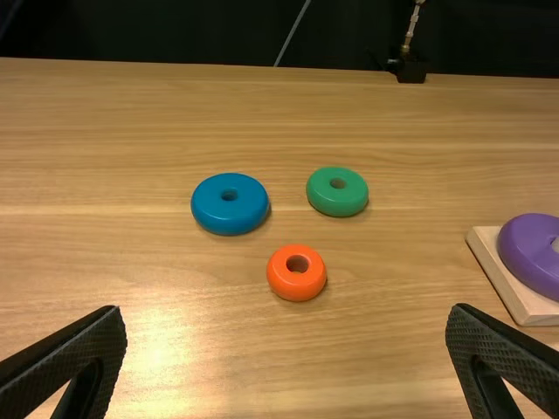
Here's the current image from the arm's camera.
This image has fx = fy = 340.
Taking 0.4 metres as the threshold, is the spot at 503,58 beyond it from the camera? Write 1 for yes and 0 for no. 1
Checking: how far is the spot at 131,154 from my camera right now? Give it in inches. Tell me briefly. The spot at 131,154 is at a depth of 14.3 inches.
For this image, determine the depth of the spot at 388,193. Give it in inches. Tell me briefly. Measured from the camera, the spot at 388,193 is 13.5 inches away.
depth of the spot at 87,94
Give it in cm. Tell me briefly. The spot at 87,94 sits 45.6 centimetres from the camera.
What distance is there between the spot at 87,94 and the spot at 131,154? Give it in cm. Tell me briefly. Measured point to point, the spot at 87,94 and the spot at 131,154 are 16.8 centimetres apart.
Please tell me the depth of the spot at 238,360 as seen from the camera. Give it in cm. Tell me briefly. The depth of the spot at 238,360 is 20.9 centimetres.
